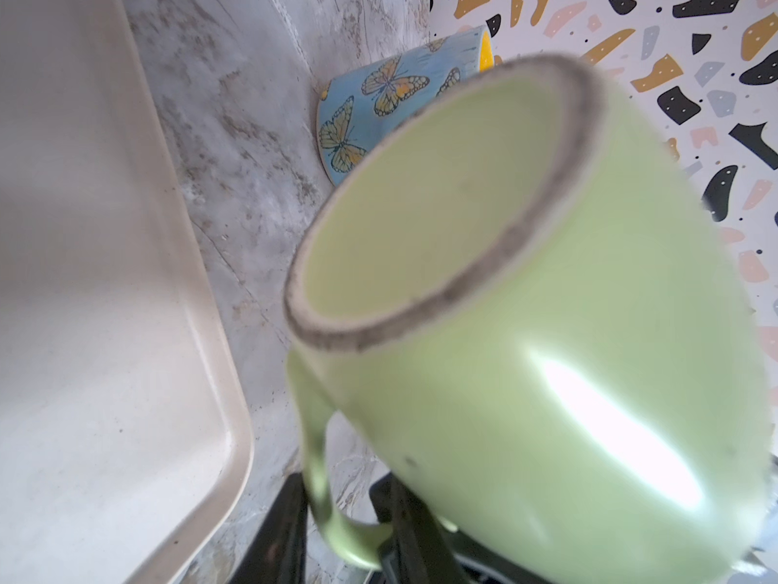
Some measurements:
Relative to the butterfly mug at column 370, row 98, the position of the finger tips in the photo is lower.
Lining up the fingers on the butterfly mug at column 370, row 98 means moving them 1.1 centimetres to the right and 10.3 centimetres up.
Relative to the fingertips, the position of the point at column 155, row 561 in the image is lower.
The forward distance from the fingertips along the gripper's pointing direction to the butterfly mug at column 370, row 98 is 17.9 centimetres.
